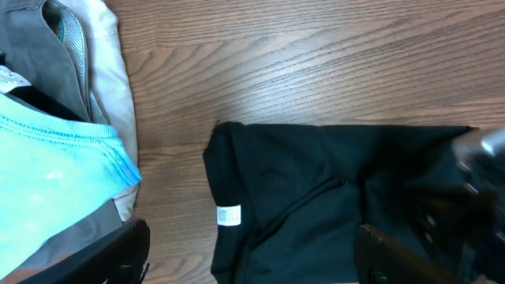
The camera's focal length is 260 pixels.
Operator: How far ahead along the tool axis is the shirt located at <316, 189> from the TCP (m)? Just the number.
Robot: 0.207
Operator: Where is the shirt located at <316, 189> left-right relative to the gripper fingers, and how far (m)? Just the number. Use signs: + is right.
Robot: 0.085
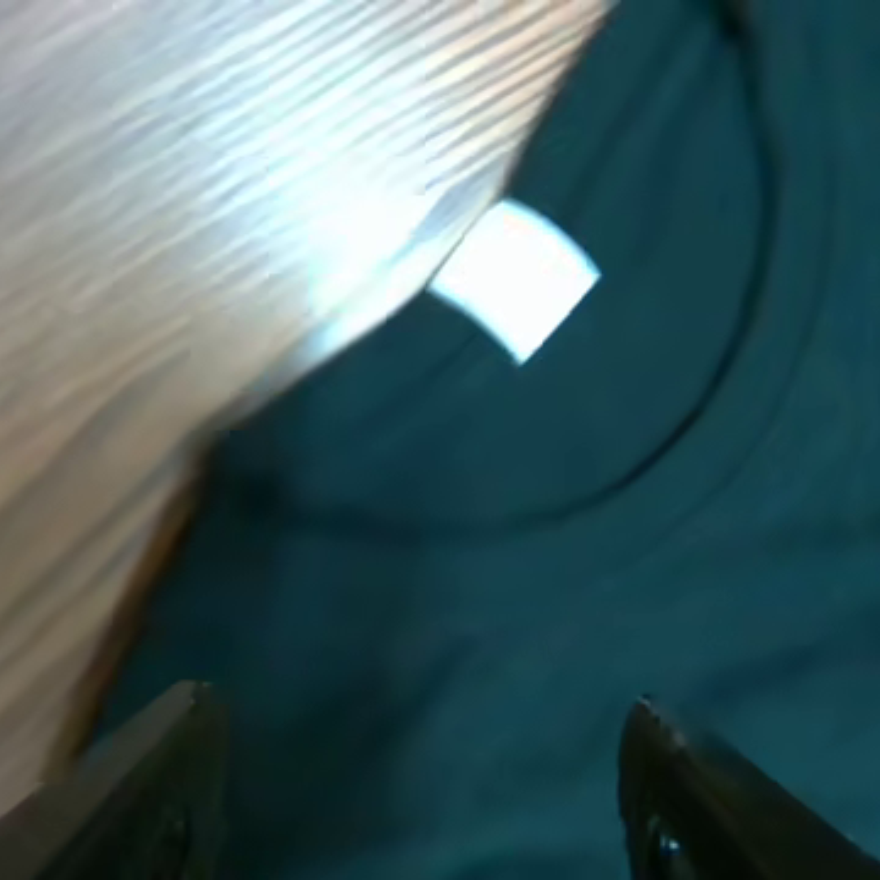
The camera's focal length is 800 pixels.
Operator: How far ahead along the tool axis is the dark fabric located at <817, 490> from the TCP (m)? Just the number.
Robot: 0.139
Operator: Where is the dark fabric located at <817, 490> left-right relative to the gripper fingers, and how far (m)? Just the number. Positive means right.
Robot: 0.119
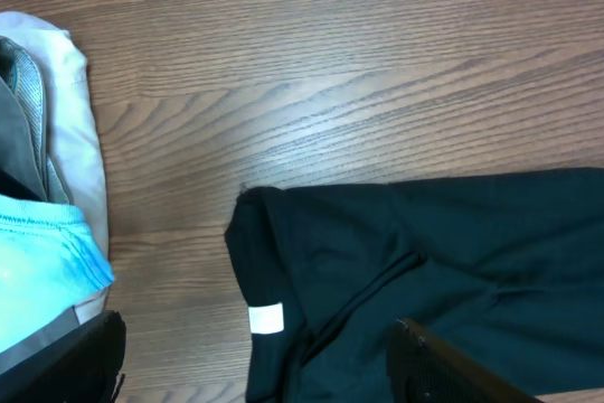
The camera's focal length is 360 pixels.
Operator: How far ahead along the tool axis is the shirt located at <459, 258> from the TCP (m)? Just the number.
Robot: 0.224
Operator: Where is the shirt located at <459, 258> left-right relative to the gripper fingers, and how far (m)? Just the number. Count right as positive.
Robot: 0.198
